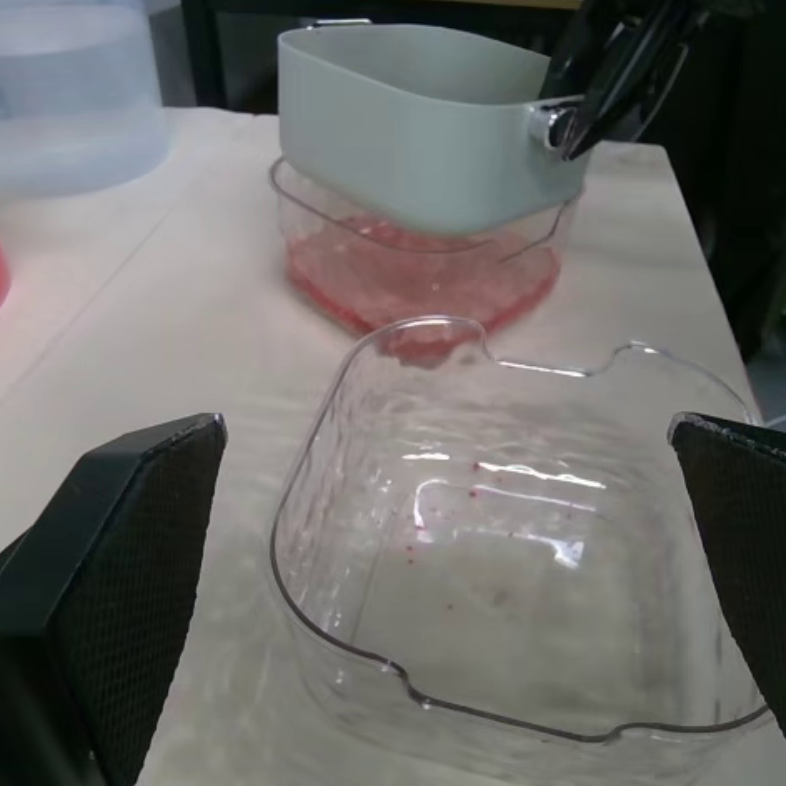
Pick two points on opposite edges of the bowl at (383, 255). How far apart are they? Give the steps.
Real span ≈ 16.0 cm
Edges: (285, 242), (554, 280)
Span in pixels = √((554 - 285)² + (280 - 242)²) = 272 px
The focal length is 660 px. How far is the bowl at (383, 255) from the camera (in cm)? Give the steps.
Distance from the camera = focal length × real span / span in pixels = 660 × 16.0 / 272 = 38.8 cm
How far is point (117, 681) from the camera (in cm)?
6.4
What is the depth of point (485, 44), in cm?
36.4
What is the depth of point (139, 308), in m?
0.40
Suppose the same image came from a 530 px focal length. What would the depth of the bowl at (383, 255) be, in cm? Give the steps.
Distance from the camera = focal length × real span / span in pixels = 530 × 16.0 / 272 = 31.2 cm
